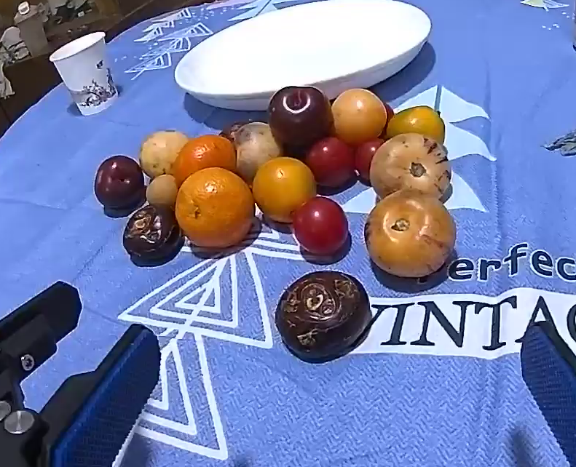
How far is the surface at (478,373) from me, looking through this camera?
0.17 metres.

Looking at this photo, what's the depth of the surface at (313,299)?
0.20 metres.

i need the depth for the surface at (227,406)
0.19 metres.

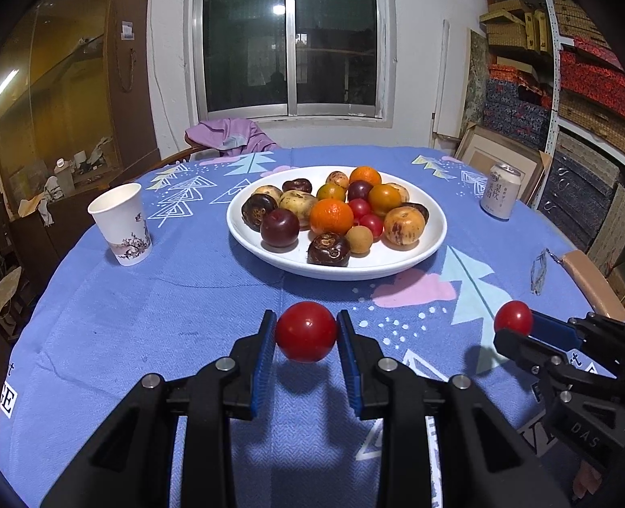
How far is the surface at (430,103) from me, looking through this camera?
1.20 metres.

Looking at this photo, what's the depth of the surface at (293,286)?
0.22 metres.

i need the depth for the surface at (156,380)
0.06 metres.

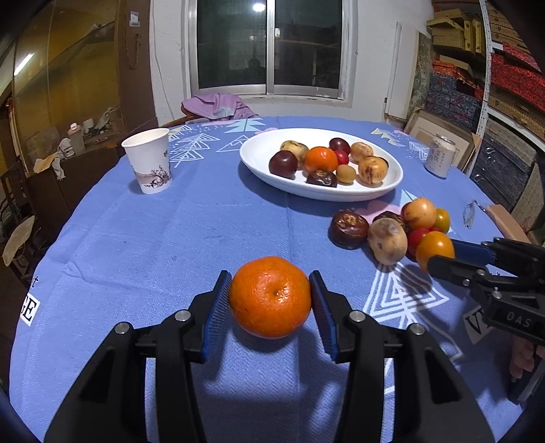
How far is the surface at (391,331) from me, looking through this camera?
0.07 metres.

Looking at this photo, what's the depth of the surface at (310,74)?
1.21 metres.

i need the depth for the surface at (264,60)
1.13 metres.

